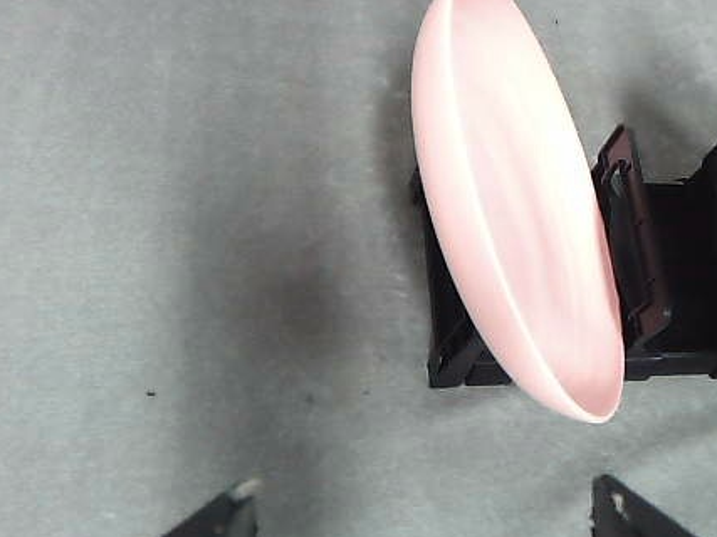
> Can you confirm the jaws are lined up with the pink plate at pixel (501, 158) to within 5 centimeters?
Yes
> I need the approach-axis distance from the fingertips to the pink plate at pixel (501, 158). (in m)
The pink plate at pixel (501, 158): 0.25 meters.
